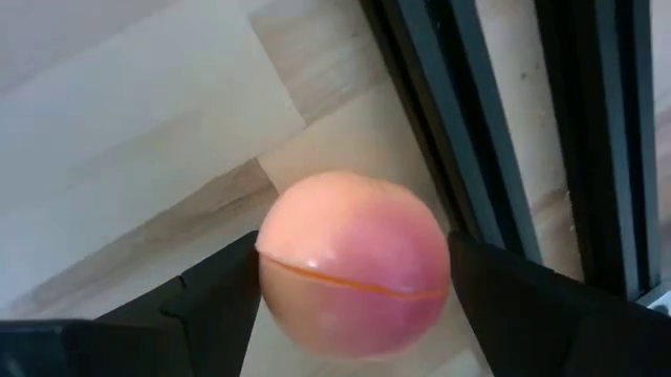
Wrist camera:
the peach-pink ball lateral offset (centimeters; use signs: + is right) ... -0.6
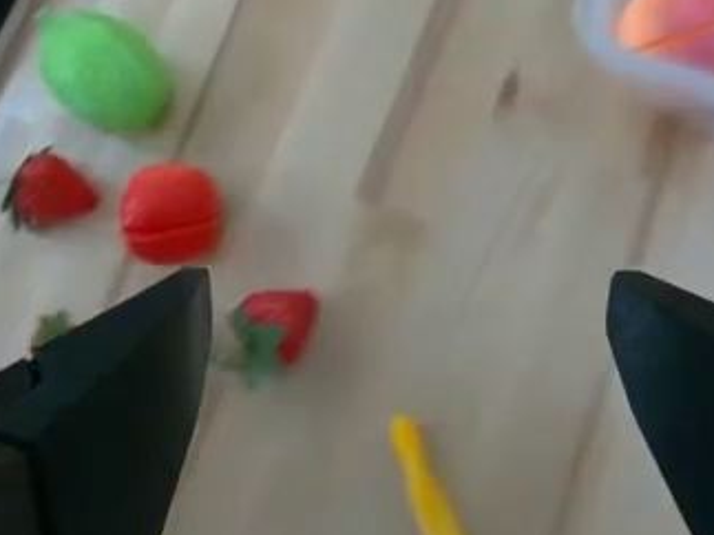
the small red strawberry near 275,315 lateral offset (centimeters; positive means right) ... -3.9
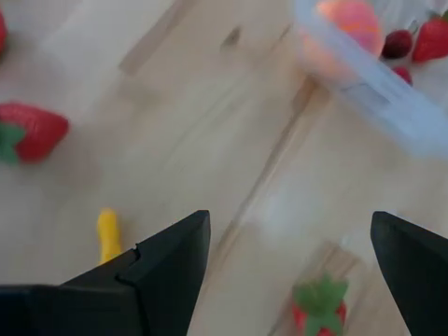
the small red strawberry near 26,129 lateral offset (centimeters; use signs: + is right) ... -13.3
